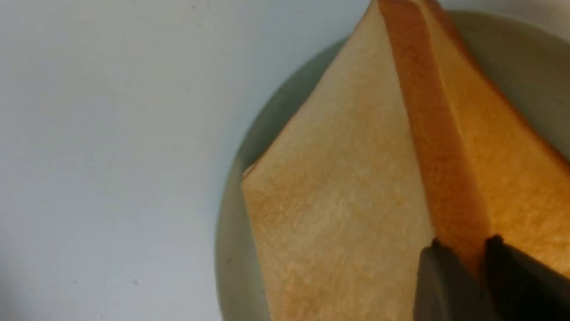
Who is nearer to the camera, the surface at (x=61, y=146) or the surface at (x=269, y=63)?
surface at (x=269, y=63)
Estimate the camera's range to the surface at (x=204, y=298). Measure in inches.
11.5
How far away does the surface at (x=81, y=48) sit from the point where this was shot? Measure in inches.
16.2
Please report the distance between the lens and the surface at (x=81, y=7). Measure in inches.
16.7
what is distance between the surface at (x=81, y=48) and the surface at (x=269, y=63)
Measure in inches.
7.6
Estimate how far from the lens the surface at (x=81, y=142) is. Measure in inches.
15.2
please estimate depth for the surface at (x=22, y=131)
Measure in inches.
17.3
